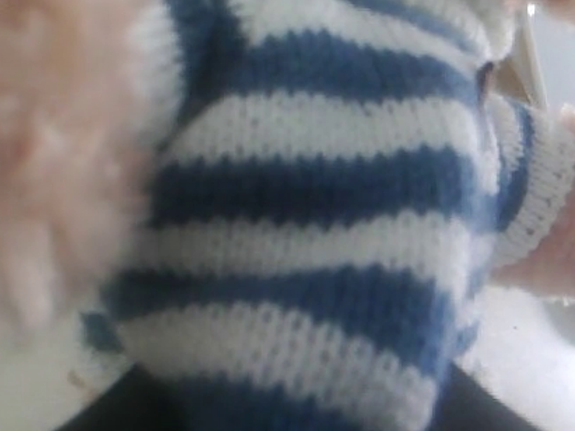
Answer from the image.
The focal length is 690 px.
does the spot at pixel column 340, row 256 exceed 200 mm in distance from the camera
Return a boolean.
false

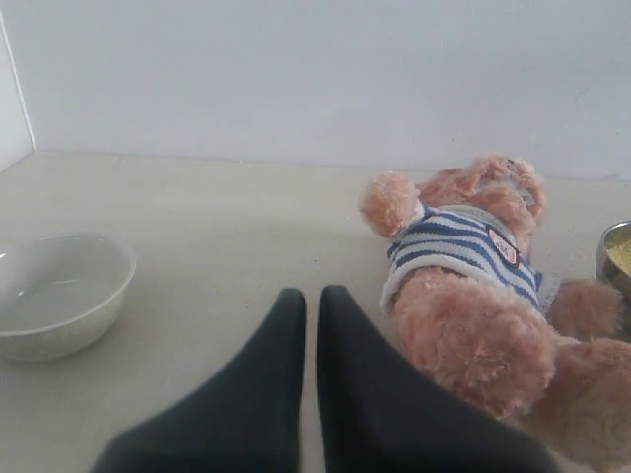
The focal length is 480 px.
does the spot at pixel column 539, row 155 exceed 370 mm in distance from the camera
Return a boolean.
true

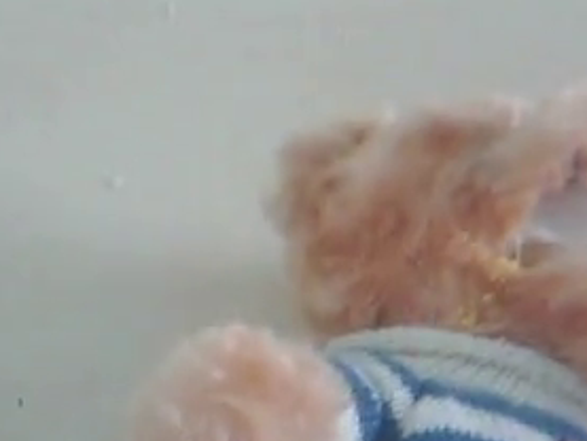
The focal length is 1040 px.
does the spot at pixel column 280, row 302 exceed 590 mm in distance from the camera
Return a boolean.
false

